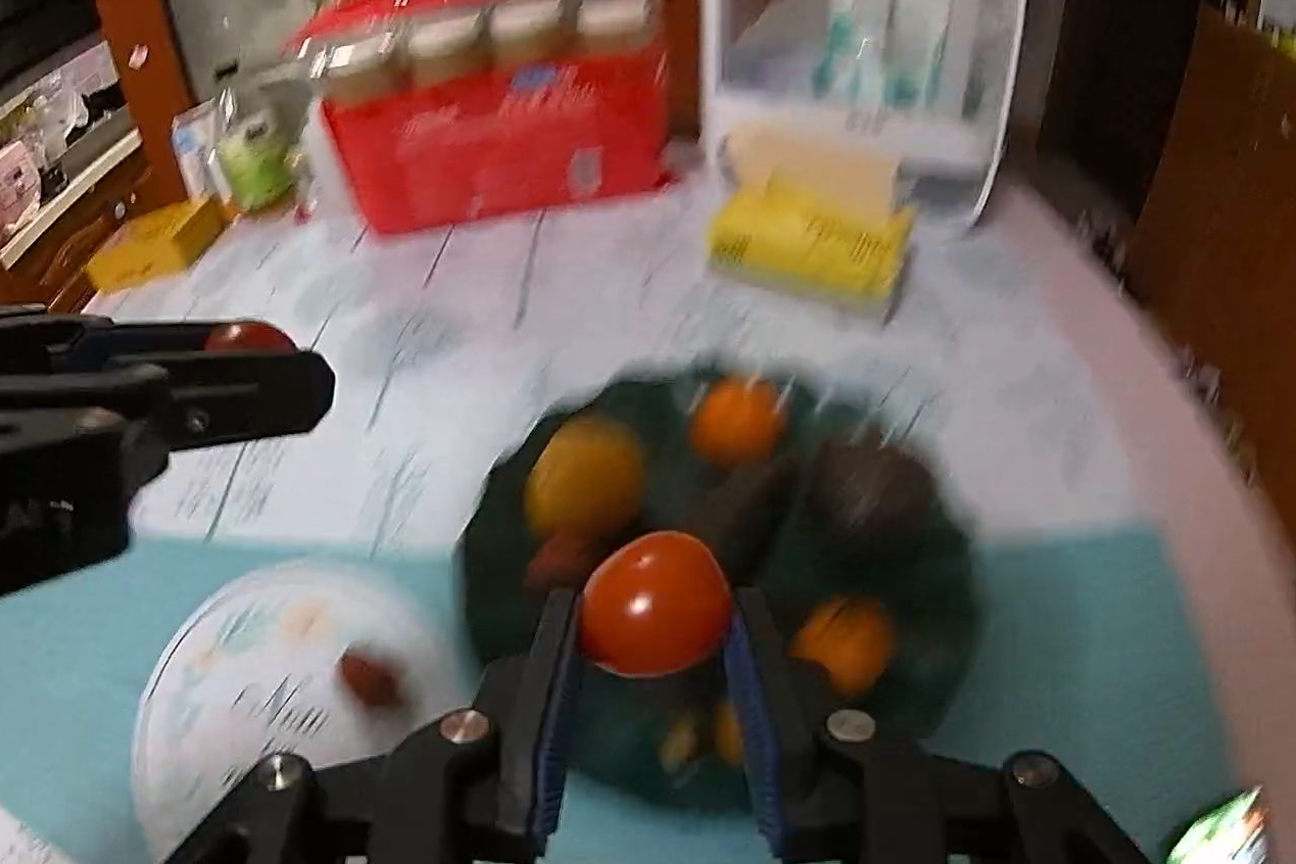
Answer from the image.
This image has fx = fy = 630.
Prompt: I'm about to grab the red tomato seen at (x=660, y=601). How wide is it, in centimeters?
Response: The breadth of the red tomato seen at (x=660, y=601) is about 2.7 centimeters.

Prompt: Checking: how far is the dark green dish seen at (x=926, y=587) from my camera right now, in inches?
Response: From where the picture was taken, the dark green dish seen at (x=926, y=587) is about 10.2 inches away.

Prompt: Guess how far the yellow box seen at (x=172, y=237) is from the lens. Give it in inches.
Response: The yellow box seen at (x=172, y=237) is at a depth of 19.8 inches.

